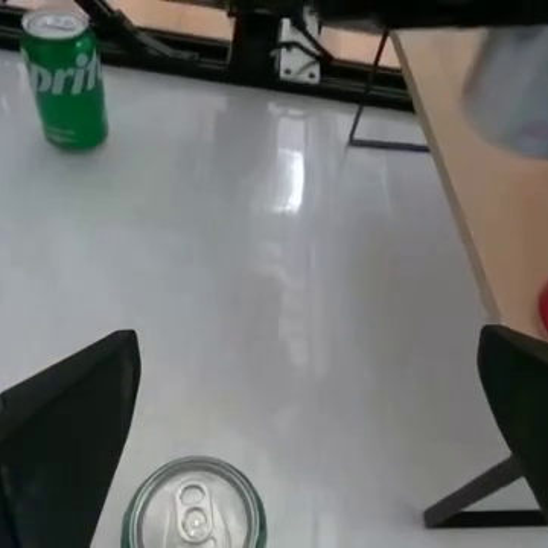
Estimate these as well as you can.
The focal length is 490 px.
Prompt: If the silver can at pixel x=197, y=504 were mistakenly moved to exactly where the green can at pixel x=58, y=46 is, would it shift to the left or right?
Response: left

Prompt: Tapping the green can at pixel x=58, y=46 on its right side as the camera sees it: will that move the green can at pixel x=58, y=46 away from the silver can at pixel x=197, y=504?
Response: yes

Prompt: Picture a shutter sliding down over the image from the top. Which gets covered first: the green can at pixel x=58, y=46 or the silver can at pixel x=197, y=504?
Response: the green can

